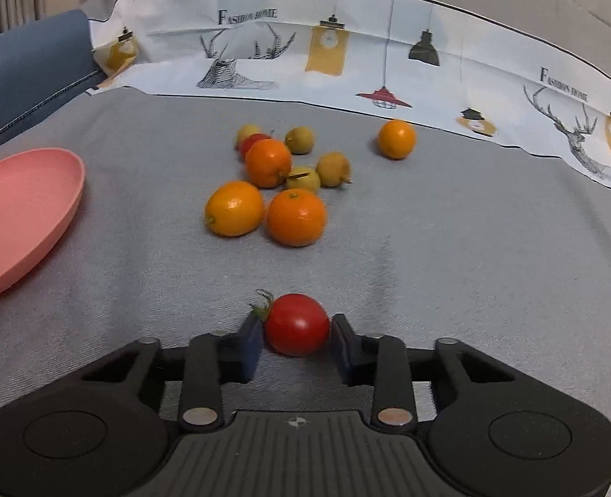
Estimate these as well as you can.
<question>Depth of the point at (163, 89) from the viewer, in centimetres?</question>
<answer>41.4 centimetres</answer>
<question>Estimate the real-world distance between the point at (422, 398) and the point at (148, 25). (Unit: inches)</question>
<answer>26.4 inches</answer>
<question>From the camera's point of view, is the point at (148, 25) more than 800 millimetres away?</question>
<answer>no</answer>
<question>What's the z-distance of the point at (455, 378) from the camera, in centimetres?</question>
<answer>7.0 centimetres</answer>
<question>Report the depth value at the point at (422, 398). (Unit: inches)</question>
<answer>5.1 inches</answer>
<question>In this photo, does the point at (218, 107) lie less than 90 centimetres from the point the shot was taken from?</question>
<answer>yes</answer>
